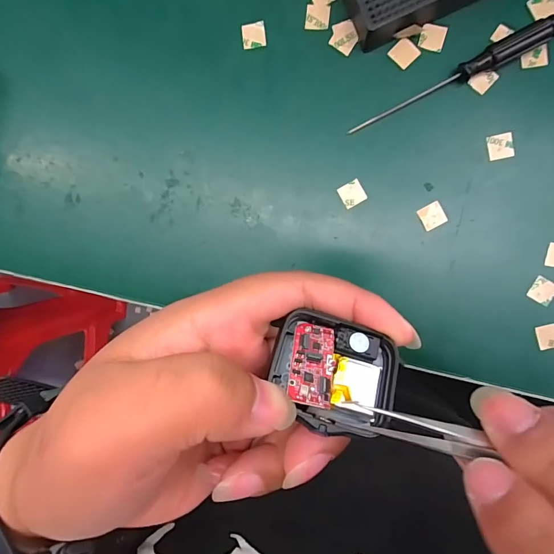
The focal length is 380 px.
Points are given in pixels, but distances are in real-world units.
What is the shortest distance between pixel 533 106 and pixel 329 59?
0.437 feet

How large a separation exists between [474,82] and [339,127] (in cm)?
8.8

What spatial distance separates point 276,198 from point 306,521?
0.197 m

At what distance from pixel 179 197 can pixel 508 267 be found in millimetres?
226

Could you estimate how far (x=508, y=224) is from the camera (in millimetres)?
245

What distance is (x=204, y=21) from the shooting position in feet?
0.853

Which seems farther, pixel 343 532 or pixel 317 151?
pixel 317 151

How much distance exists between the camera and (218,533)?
0.628 feet

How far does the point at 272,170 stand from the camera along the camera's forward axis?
26.1cm

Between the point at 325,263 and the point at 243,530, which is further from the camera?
the point at 325,263

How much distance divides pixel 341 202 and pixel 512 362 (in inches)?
6.15

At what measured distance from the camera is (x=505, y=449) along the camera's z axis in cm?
10.3

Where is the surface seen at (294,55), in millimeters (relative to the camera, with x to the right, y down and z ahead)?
(12, -148, 252)

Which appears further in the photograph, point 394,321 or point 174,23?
point 174,23

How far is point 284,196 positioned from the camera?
261mm

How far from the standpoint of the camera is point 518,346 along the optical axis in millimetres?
251

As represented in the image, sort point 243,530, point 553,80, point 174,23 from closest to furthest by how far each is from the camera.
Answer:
point 243,530
point 553,80
point 174,23

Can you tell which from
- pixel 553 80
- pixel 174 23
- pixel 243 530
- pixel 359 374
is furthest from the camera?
pixel 174 23

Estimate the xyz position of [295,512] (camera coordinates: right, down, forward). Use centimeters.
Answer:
(1.0, 13.2, 21.1)

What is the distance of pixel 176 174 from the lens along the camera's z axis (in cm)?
26.6

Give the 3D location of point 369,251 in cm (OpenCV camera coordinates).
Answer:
(6.3, -1.8, 25.6)

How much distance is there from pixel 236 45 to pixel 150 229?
0.458ft

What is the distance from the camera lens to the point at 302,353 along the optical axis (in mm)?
130
